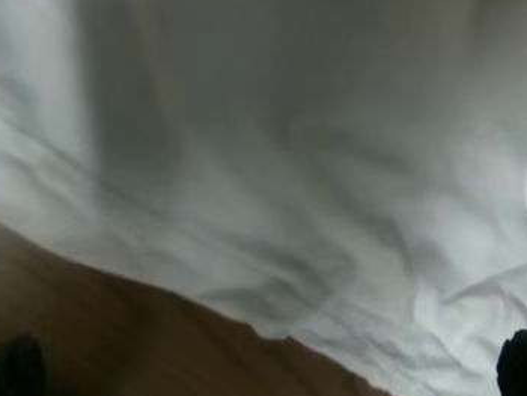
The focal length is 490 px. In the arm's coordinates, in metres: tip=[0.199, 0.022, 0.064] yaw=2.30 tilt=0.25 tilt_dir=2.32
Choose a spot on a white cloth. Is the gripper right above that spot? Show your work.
White cloth: pixel (375, 124)
Where the gripper would land: (212, 190)
Error right in the image ≈ 0.056 m
Error up in the image ≈ 0.019 m
Image right, in the arm's axes = (cos(yaw), sin(yaw)) = (cos(2.30), sin(2.30)) = (-0.666, 0.746)
Image up, in the arm's axes = (-sin(yaw), cos(yaw)) = (-0.746, -0.666)
Move = error right · image right + error up · image up = 0.056 · (-0.666, 0.746) + 0.019 · (-0.746, -0.666) = (-0.051, 0.029) m
New position = tip + move = (0.199, 0.022) + (-0.051, 0.029) = (0.148, 0.051) m
Distance to move = √((-0.051)² + 0.029²) = 0.059 m
Lined up (within 0.02 m)? 0.059 ≥ 0.02, so no
